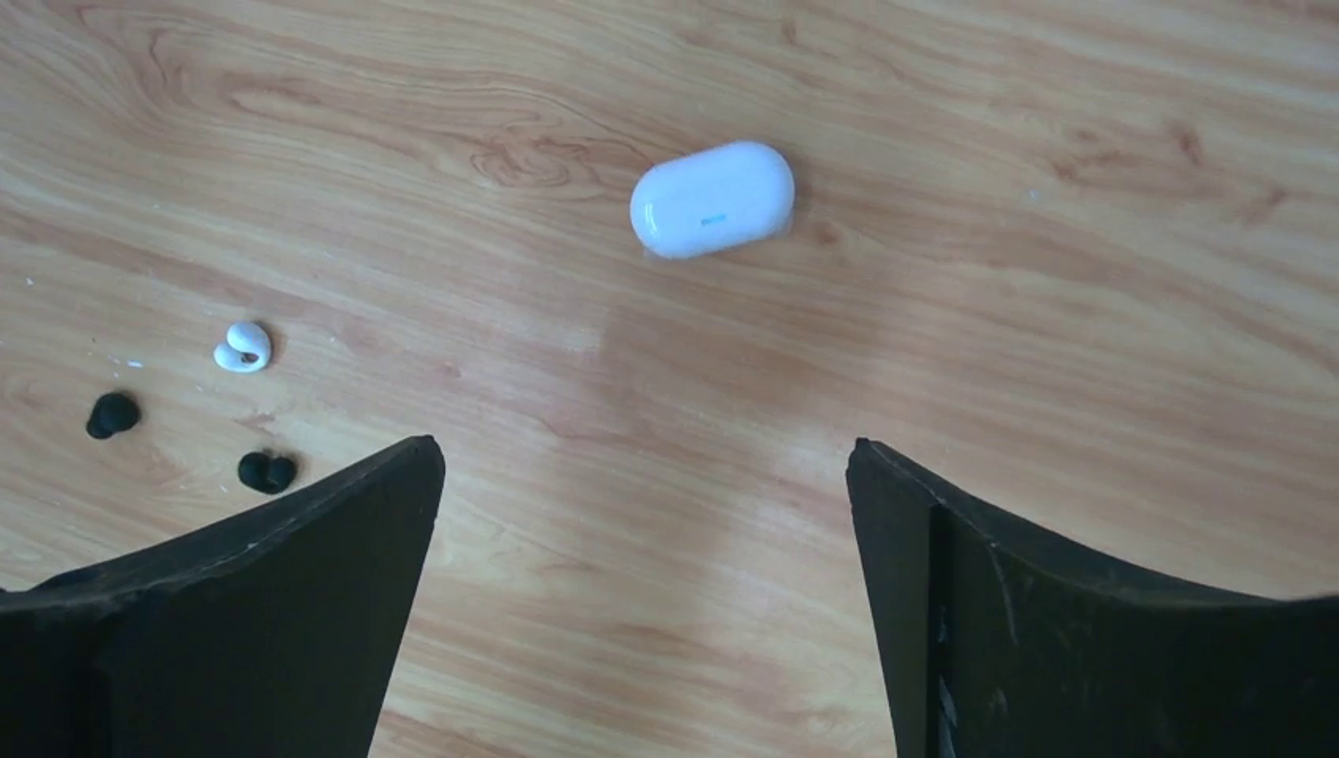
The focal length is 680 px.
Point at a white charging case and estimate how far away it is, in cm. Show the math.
Pixel: (712, 198)
Endpoints: (633, 221), (793, 178)
Span in the image = √((793 − 633)² + (221 − 178)²) = 166 px
Real span ≈ 6.7 cm
Distance from the camera = focal length × real span ÷ span in the image = 680 × 6.7 ÷ 166 = 27.4 cm
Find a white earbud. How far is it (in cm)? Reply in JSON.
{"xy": [243, 351], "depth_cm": 33.4}
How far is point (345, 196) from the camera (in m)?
0.319
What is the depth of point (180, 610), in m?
0.070
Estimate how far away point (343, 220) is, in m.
0.321
